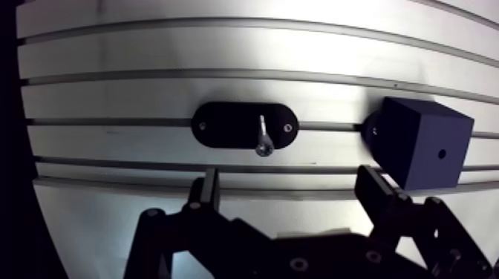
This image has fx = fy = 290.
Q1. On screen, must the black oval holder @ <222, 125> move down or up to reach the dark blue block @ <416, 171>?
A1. down

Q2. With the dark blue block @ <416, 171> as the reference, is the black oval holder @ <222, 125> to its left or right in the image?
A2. left

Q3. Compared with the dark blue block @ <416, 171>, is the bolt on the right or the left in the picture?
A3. left

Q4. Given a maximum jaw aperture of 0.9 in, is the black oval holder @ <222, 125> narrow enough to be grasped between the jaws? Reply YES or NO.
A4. NO

